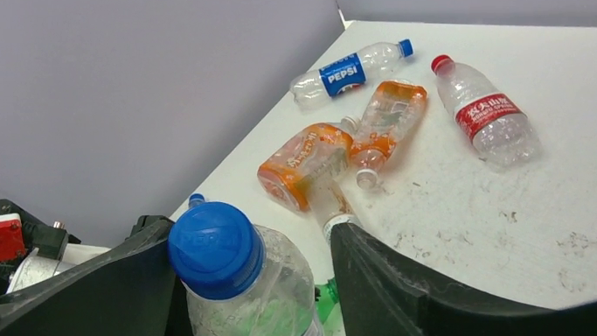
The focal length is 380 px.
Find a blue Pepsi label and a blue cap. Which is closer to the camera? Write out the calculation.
Blue Pepsi label: pixel (343, 75), depth ≈ 70.5 cm
Blue cap: pixel (214, 241), depth ≈ 11.8 cm
Comparison: 11.8 < 70.5
Closer to the camera: blue cap
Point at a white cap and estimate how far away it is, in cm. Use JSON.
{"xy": [366, 174], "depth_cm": 54.1}
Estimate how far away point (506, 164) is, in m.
0.488
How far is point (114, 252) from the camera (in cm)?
10.5
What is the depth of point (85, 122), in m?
0.657
